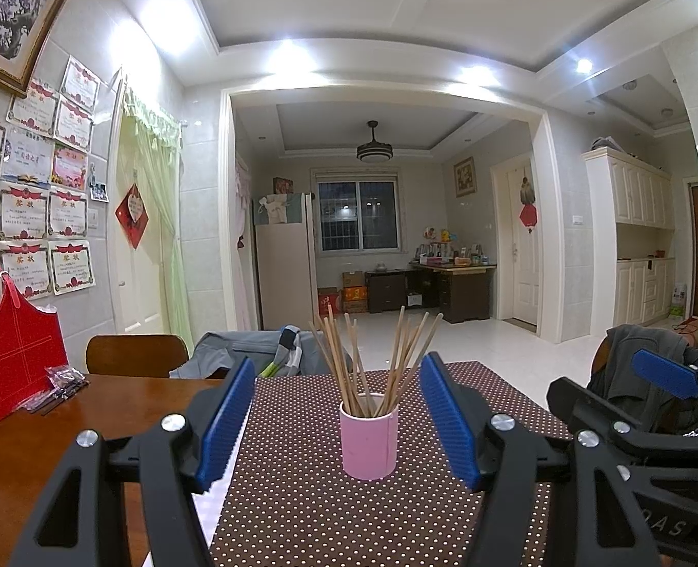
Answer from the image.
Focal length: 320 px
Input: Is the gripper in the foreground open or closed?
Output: It is open.
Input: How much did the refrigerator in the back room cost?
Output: Can't tell from the photo.
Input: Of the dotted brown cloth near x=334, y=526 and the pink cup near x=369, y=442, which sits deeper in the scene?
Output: pink cup
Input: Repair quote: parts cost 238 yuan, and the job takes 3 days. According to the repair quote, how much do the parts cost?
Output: The parts cost 238 yuan.
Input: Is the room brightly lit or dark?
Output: The room is brightly lit by ceiling lights.
